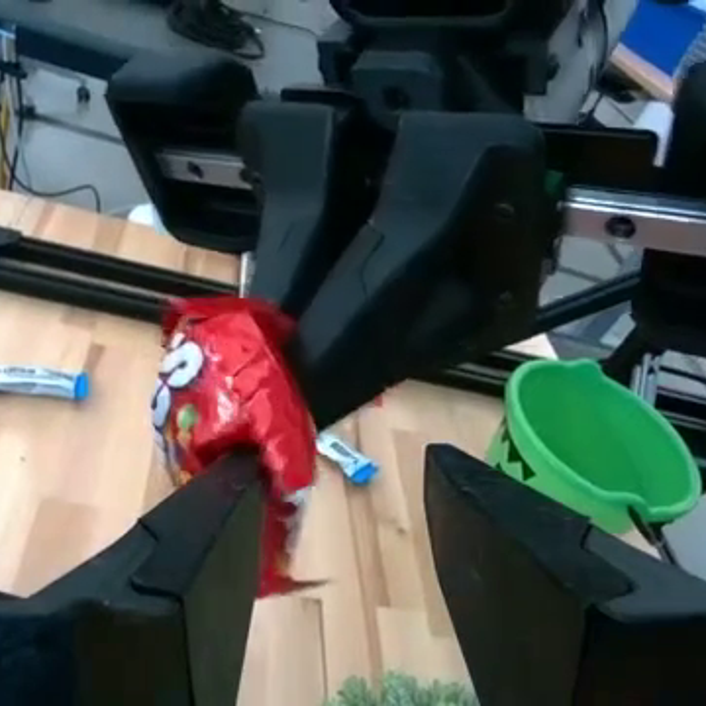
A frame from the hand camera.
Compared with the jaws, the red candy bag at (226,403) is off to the left.
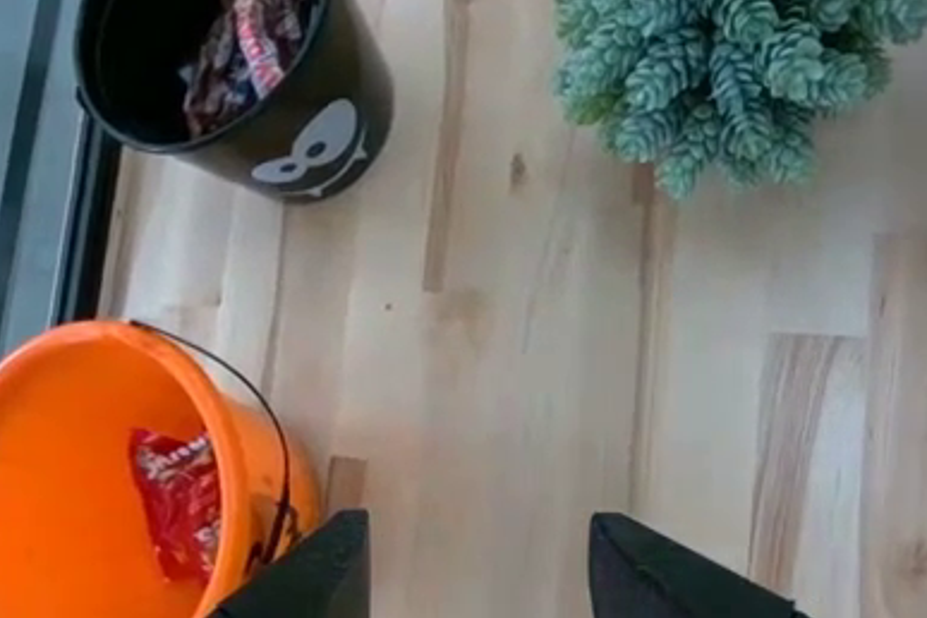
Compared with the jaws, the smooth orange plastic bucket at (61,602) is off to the left.
